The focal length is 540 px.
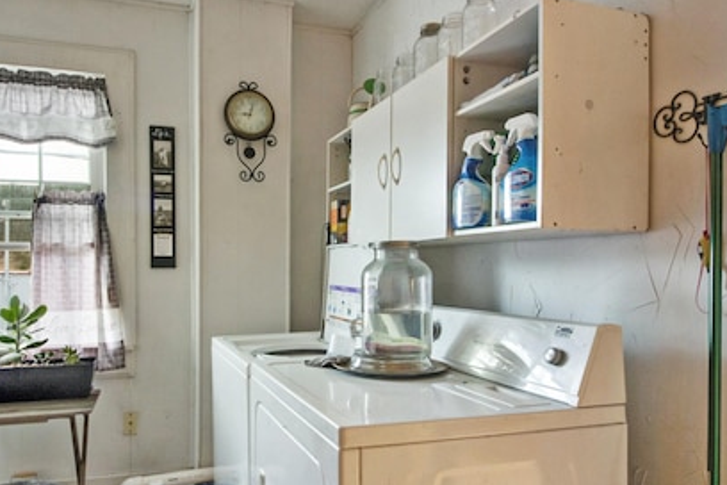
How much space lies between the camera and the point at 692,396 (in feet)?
4.11

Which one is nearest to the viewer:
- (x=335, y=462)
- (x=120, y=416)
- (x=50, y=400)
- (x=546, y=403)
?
(x=335, y=462)

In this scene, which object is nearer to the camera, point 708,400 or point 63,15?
point 708,400

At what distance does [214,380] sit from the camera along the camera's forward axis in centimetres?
219

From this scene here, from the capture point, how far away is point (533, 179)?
1308 millimetres

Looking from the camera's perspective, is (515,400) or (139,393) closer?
(515,400)

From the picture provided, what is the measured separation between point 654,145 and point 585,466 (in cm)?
74

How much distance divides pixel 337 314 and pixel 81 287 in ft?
4.20

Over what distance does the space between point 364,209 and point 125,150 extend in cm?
136

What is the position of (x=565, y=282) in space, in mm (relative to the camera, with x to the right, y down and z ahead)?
(552, 117, 1592)

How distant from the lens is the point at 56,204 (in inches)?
97.8

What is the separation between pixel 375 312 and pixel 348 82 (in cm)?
174

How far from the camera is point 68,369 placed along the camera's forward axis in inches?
84.5

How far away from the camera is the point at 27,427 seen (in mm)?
2389

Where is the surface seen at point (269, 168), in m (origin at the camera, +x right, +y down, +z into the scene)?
(-0.49, -0.37, 2.76)

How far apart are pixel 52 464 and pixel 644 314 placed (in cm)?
259

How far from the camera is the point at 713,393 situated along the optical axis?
1.14m

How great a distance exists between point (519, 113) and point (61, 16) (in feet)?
7.44

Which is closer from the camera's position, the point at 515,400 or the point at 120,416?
the point at 515,400

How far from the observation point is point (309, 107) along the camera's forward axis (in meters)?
3.05

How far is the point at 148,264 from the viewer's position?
265 centimetres

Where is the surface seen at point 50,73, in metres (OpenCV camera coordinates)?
(-1.50, -0.81, 2.49)

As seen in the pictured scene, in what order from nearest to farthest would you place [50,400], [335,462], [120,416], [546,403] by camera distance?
[335,462]
[546,403]
[50,400]
[120,416]
